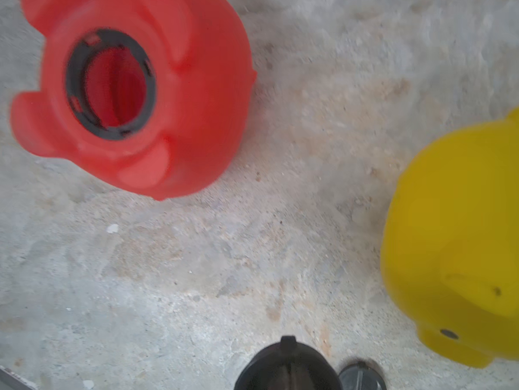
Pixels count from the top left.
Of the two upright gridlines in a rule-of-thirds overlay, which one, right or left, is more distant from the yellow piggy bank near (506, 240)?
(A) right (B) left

(B)

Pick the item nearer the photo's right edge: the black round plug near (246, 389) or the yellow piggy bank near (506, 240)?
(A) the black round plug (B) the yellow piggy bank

(B)

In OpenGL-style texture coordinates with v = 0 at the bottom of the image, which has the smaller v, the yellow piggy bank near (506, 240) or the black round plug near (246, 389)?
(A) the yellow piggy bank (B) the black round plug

(B)

